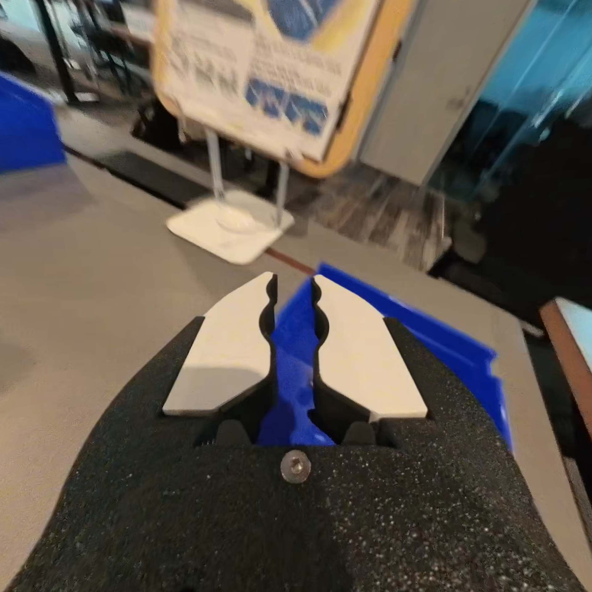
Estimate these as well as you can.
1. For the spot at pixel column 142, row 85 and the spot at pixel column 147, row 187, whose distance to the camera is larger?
Farther: the spot at pixel column 142, row 85
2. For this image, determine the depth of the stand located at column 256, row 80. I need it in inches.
Somewhere near 13.3 inches.
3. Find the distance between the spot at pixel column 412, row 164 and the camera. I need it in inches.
I'd estimate 127.3 inches.
